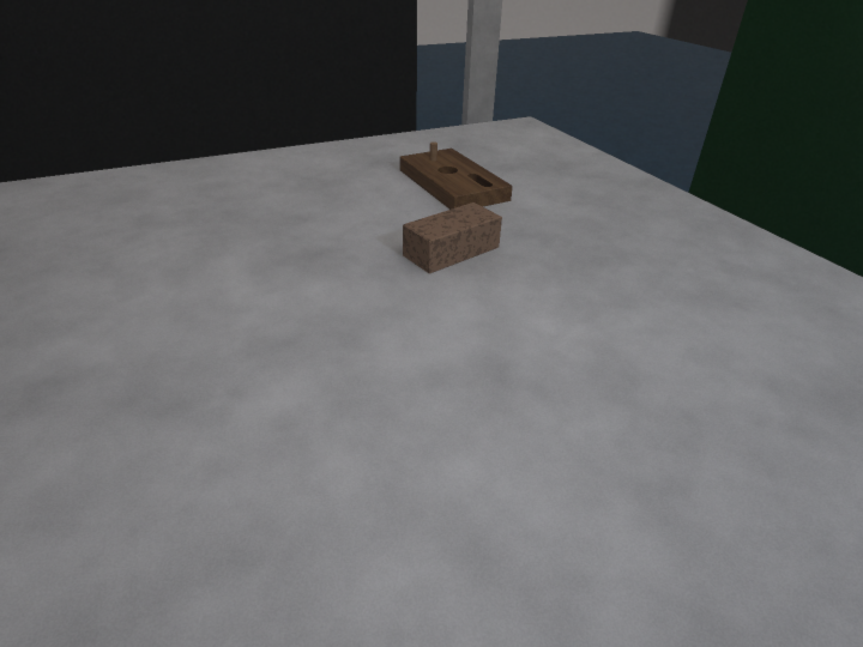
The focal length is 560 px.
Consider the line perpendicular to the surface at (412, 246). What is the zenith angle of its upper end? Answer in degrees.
90

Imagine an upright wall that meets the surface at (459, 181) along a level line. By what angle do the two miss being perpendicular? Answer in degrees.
0

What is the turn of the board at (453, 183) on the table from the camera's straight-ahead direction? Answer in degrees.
29

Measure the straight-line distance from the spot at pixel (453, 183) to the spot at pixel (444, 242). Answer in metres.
0.115

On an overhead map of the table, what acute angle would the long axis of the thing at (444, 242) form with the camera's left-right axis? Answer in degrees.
38

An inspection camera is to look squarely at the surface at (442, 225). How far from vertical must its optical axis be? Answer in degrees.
0

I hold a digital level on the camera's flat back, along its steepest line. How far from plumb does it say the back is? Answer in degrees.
36

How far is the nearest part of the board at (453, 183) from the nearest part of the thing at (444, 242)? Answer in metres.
0.036

